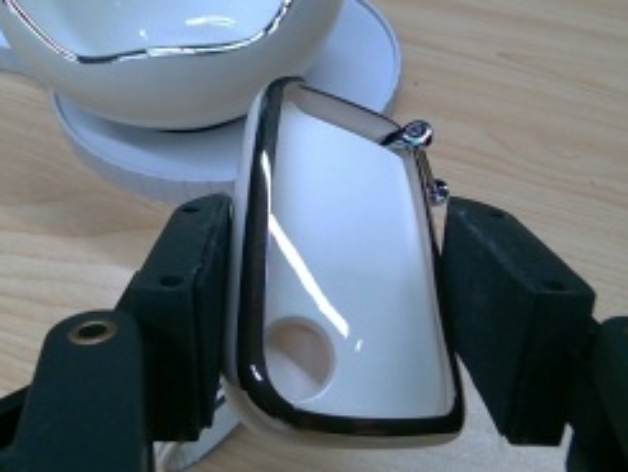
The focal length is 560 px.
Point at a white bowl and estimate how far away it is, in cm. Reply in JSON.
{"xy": [159, 11], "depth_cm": 25.9}
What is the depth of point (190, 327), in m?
0.07
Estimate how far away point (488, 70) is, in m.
0.28
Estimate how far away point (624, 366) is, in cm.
6.4
